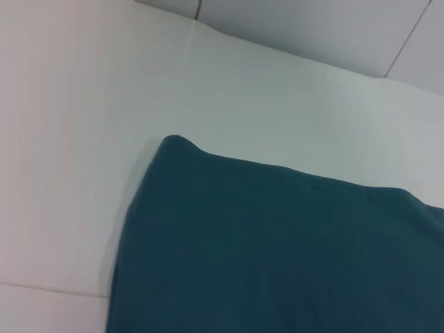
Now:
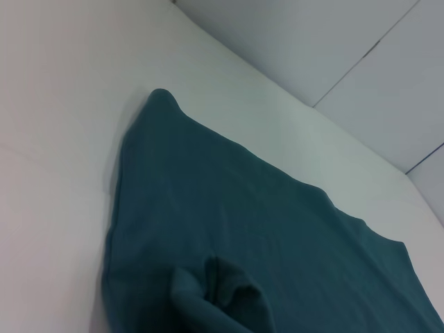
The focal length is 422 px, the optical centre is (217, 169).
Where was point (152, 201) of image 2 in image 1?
[160, 286]
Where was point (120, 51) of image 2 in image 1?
[128, 102]
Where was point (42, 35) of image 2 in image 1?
[34, 119]
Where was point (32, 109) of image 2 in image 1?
[15, 216]
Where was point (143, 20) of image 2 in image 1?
[157, 53]
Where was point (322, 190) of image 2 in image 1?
[403, 189]
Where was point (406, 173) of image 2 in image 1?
out of view
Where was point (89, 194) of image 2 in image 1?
[78, 304]
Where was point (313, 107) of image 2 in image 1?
[385, 76]
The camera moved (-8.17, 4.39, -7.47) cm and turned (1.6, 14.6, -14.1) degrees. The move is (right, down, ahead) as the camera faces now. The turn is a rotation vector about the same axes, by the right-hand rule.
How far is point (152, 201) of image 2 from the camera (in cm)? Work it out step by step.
Match in image 1: (160, 286)
Lens distortion: small
Without the rotation = (160, 286) rotated by (-1.6, -14.6, 14.1) degrees = (12, 276)
Disparity in x = 12 − 152 = -140 px
Pixels from centre = 12 − 217 = -205 px
Depth = (focal length × move right − pixels from centre × move ahead) ÷ disparity = (422 × (-8.17) − (-205) × (-7.47)) ÷ (-140) = (-3447.74 − 1531.35) ÷ (-140) = -4979.09 ÷ (-140) = 35.6 cm
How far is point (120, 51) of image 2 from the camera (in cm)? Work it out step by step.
Match in image 1: (128, 102)
Lens distortion: small
Without the rotation = (128, 102) rotated by (-1.6, -14.6, 14.1) degrees = (29, 74)
Disparity in x = 29 − 120 = -91 px
Pixels from centre = 29 − 217 = -188 px
Depth = (focal length × move right − pixels from centre × move ahead) ÷ disparity = (422 × (-8.17) − (-188) × (-7.47)) ÷ (-91) = (-3447.74 − 1404.36) ÷ (-91) = -4852.1 ÷ (-91) = 53.3 cm
